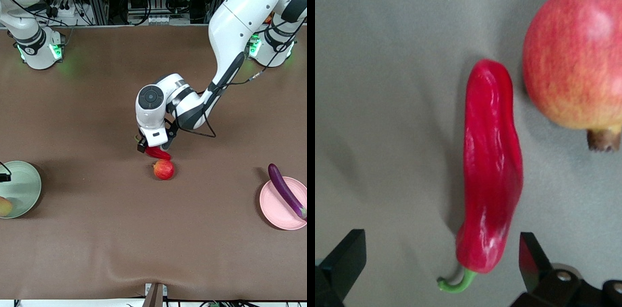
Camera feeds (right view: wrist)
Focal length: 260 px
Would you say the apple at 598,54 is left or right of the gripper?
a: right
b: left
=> a
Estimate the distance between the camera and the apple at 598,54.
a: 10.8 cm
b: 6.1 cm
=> a
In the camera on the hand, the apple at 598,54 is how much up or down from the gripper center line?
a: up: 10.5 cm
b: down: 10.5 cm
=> a
